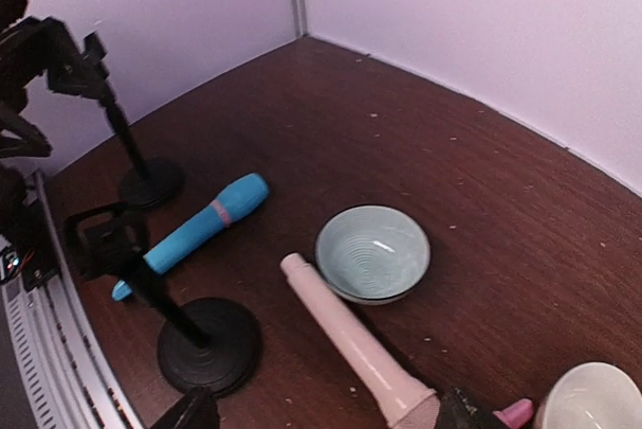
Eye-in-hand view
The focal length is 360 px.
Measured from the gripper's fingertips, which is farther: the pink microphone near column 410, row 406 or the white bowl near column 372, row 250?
white bowl
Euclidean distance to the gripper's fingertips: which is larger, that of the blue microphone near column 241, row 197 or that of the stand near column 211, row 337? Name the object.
blue microphone
